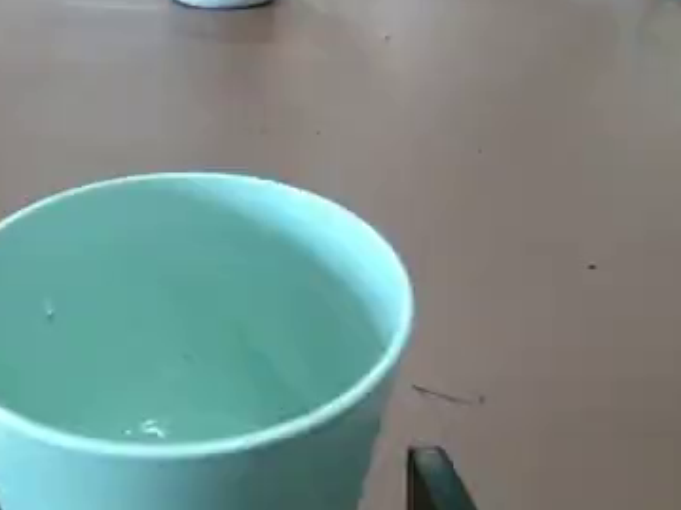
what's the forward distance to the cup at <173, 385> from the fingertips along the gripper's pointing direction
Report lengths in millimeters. 12 mm
